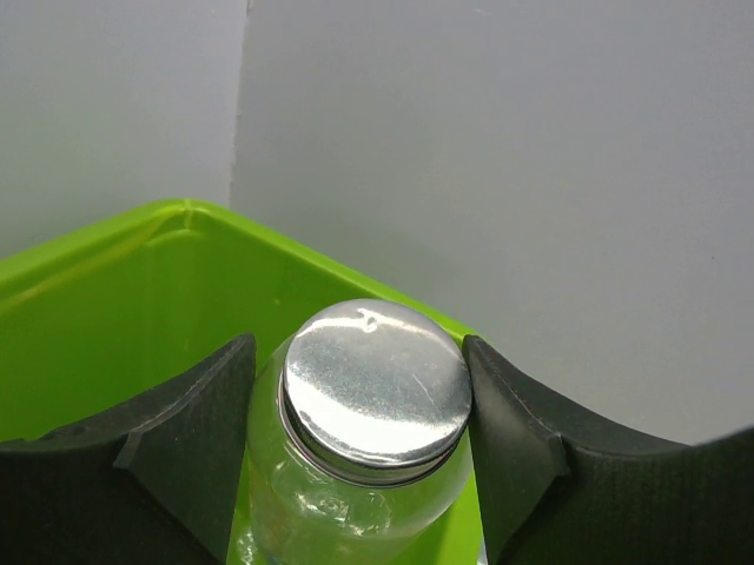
Please report the distance between the lens and the lime-green plastic bin at (130, 299). Report lengths in inches. Answer in a sentence.
The depth is 13.8 inches.
does the gripper need to shift left to line up with the lime-green plastic bin at (130, 299)
Yes.
